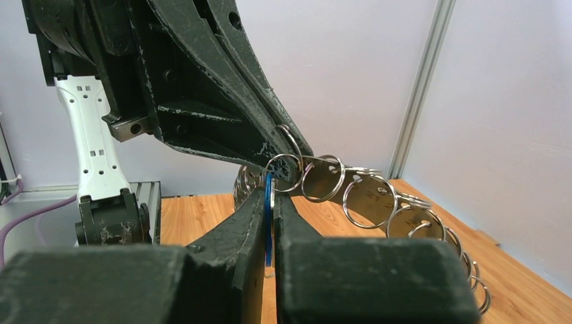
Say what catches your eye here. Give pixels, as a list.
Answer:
- keyring (369,197)
- blue key (270,223)

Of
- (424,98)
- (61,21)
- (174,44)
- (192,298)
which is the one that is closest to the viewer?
(192,298)

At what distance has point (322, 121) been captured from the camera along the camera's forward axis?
804 millimetres

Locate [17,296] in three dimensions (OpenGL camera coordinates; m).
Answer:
(-0.029, -0.015, -0.031)

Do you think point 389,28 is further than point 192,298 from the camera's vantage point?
Yes

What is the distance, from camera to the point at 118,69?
0.462ft

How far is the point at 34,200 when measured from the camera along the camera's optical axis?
1.985 ft

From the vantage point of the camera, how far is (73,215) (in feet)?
1.90

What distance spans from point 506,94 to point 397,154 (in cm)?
34.2

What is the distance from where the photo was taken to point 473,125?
0.71 m

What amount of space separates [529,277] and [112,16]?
0.77 m

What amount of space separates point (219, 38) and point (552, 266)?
75.3 cm

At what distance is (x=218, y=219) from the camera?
0.62m

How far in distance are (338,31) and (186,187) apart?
557mm

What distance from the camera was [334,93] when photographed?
2.563ft

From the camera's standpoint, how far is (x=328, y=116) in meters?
0.80

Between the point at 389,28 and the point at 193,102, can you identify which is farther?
the point at 389,28

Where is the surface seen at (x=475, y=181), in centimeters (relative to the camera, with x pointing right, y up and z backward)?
(47.4, -5.2, -70.5)
